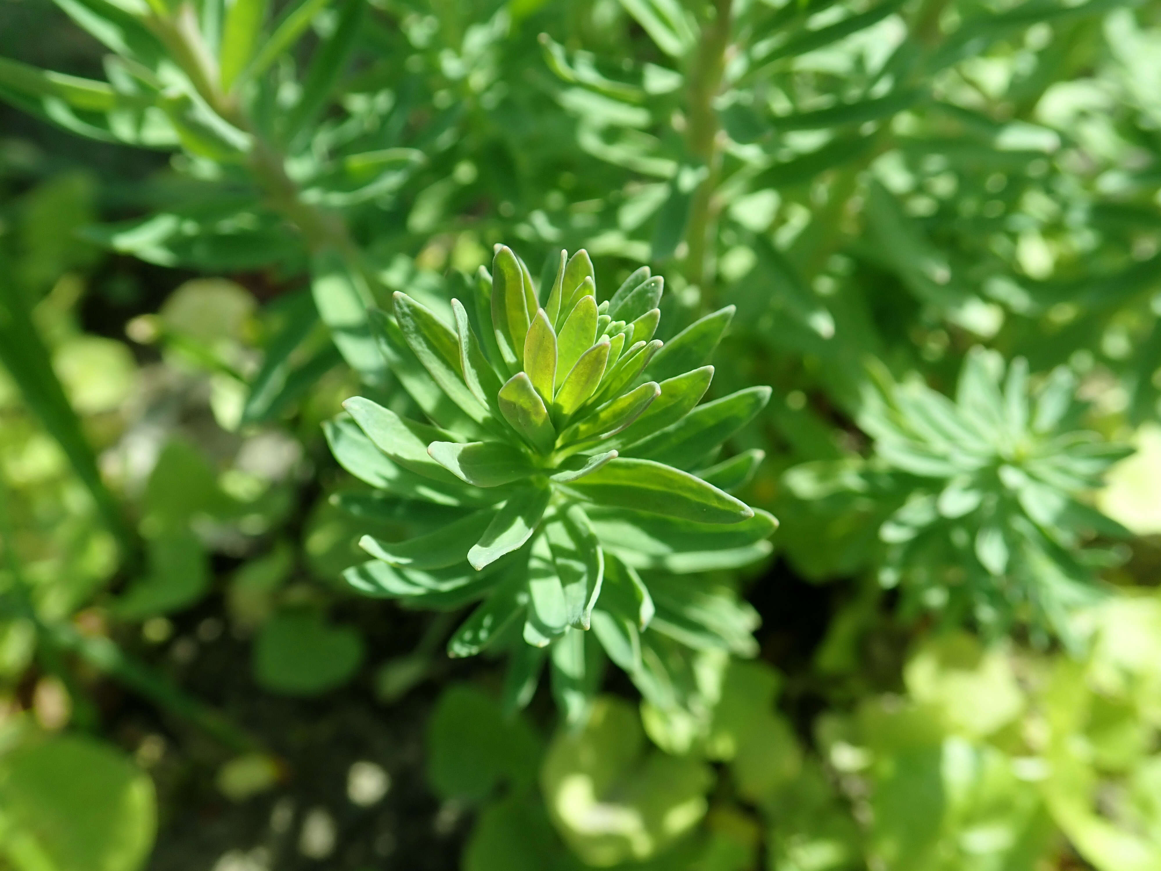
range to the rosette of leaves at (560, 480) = 156 mm
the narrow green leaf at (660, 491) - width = 6 mm
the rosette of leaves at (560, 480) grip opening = 60 mm
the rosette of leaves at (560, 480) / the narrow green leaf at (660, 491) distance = 13 mm
